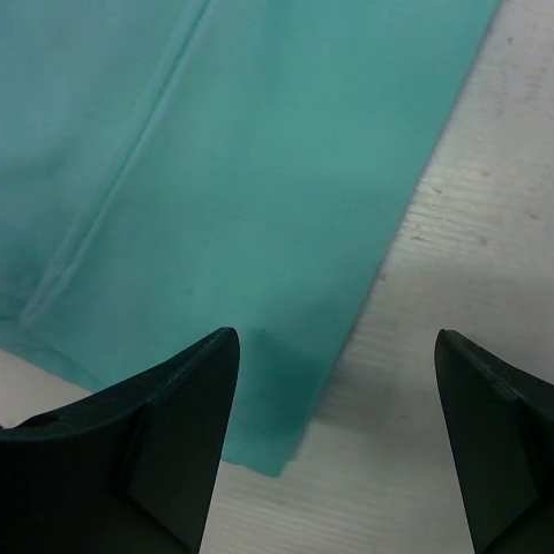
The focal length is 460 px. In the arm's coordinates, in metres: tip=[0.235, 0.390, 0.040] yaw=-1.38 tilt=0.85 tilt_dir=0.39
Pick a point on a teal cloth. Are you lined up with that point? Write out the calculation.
Teal cloth: at (194, 166)
Going straight down, the gripper lands at: (345, 321)
Gap right in the image ~ -0.063 m
Gap up in the image ~ 0.062 m
Image right, in the arm's axes = (cos(yaw), sin(yaw)) = (cos(-1.38), sin(-1.38)) = (0.190, -0.982)
Image up, in the arm's axes = (-sin(yaw), cos(yaw)) = (0.982, 0.190)
Move = gap right * image right + gap up * image up = -0.063 * (0.190, -0.982) + 0.062 * (0.982, 0.190) = (0.049, 0.074) m
Goal = tip + move = (0.235, 0.390) + (0.049, 0.074) = (0.284, 0.464) m
Distance to move = sqrt(0.049**2 + 0.074**2) = 0.089 m
Lined up (within 0.02 m)? 0.089 >= 0.02, so no
